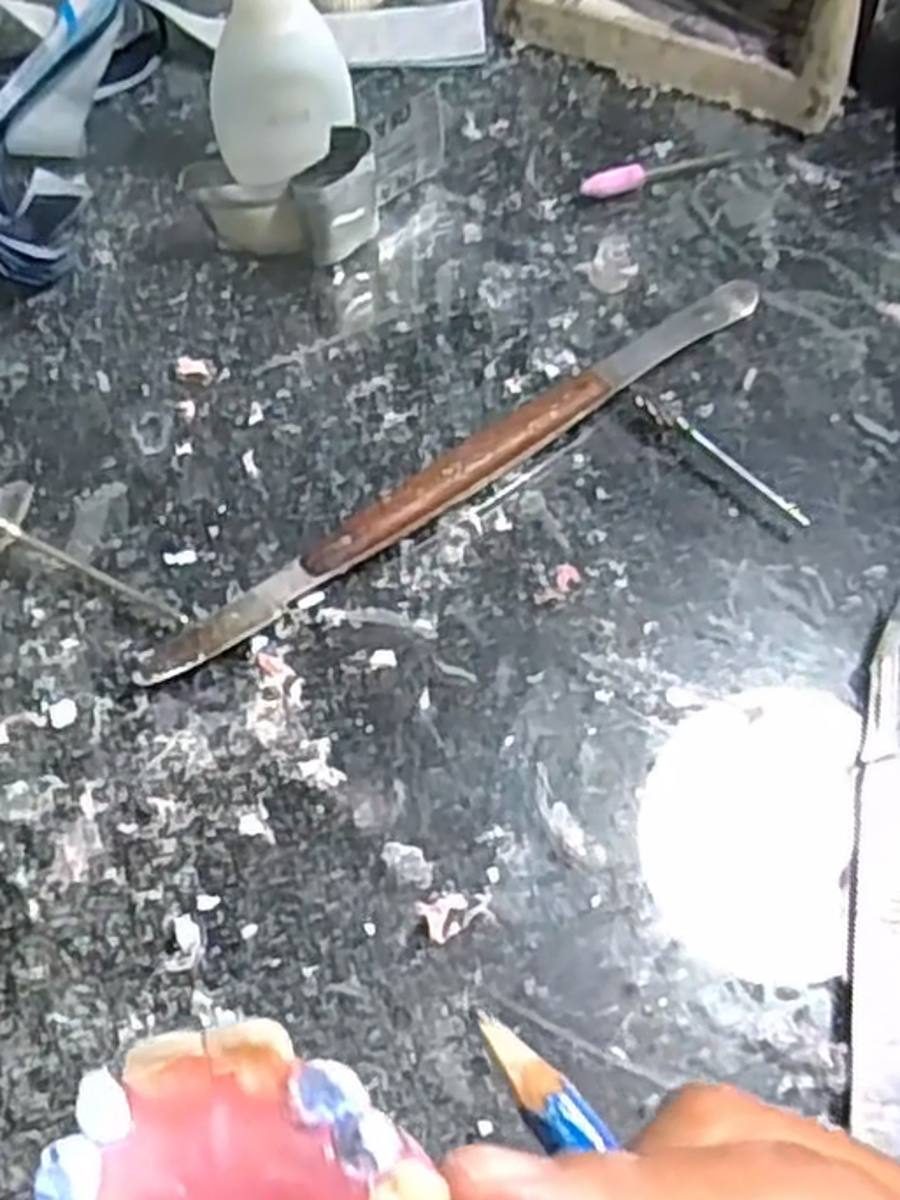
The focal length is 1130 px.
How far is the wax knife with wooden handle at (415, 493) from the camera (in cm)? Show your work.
Opposite edges: (134, 681), (754, 285)
Real span ≈ 16.9 cm
Span in pixels = √((754 − 134)² + (681 − 285)²) = 736 px
Depth = focal length × real span / span in pixels = 1130 × 16.9 / 736 = 25.9 cm
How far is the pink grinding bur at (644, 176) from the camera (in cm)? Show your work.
Opposite edges: (579, 195), (733, 152)
Real span ≈ 4.3 cm
Span in pixels = √((733 − 579)² + (195 − 152)²) = 160 px
Depth = focal length × real span / span in pixels = 1130 × 4.3 / 160 = 30.4 cm
